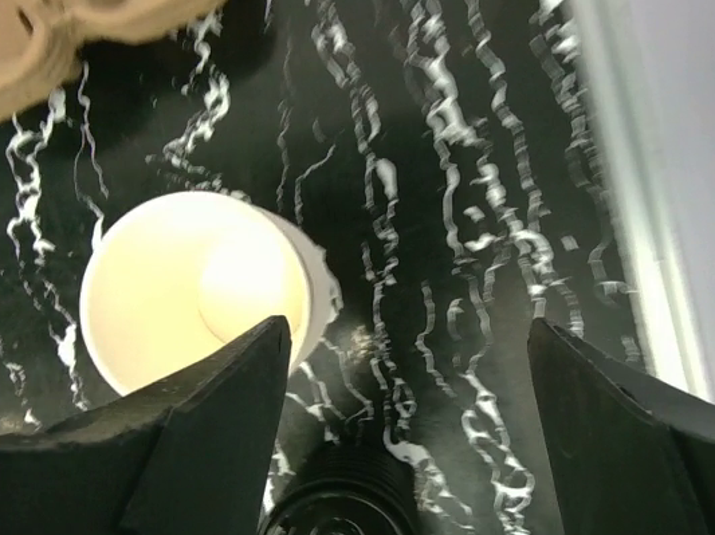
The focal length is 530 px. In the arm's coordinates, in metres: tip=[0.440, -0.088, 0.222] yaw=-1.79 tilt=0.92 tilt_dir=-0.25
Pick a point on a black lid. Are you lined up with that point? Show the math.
Black lid: at (337, 528)
Where the gripper would land, going straight down: (400, 303)
Offset right in the image: about -0.035 m
Offset up in the image: about -0.118 m
Image right, in the arm's axes = (cos(yaw), sin(yaw)) = (cos(-1.79), sin(-1.79)) = (-0.217, -0.976)
Image up, in the arm's axes = (-sin(yaw), cos(yaw)) = (0.976, -0.217)
Move = offset right * image right + offset up * image up = -0.035 * (-0.217, -0.976) + (-0.118) * (0.976, -0.217) = (-0.108, 0.060) m
Goal = tip + move = (0.440, -0.088) + (-0.108, 0.060) = (0.332, -0.028) m
Distance to move = sqrt((-0.108)^2 + 0.060^2) = 0.124 m
Lined up (within 0.02 m)? 0.124 >= 0.02, so no
